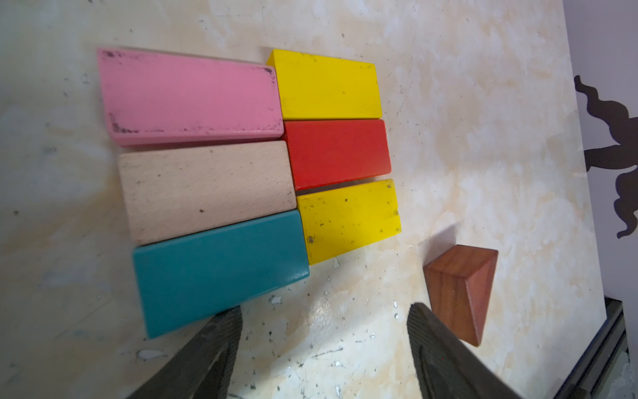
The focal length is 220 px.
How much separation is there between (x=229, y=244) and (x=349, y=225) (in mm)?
56

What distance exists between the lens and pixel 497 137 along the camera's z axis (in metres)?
0.220

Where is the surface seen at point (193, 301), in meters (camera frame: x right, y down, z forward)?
(-0.045, 0.036, 0.078)

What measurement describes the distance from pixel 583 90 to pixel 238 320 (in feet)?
2.027

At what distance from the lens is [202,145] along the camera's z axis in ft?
0.299

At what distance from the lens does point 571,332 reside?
277mm

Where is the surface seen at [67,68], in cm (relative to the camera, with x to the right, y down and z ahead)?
(-8.8, -4.0, 7.7)

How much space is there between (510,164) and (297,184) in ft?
0.802

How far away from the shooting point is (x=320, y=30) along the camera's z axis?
12.7cm

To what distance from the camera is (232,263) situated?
3.32 inches

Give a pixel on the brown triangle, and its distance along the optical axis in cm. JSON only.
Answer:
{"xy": [460, 294], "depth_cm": 14.0}

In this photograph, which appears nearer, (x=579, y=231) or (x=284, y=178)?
(x=284, y=178)

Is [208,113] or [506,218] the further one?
[506,218]

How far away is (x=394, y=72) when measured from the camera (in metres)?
0.155

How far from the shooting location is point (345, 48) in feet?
0.443

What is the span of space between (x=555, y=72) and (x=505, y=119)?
176 mm

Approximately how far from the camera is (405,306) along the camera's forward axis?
5.79 inches

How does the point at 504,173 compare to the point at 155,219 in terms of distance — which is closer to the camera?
the point at 155,219
